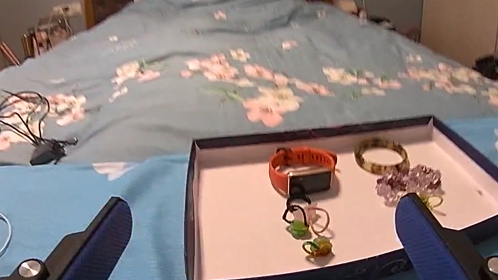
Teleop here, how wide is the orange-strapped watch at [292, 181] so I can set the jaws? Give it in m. 0.06 m
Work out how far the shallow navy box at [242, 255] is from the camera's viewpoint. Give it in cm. 24 cm
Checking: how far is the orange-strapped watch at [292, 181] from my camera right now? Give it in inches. 12 in
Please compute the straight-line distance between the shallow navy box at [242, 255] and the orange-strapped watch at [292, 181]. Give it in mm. 86 mm
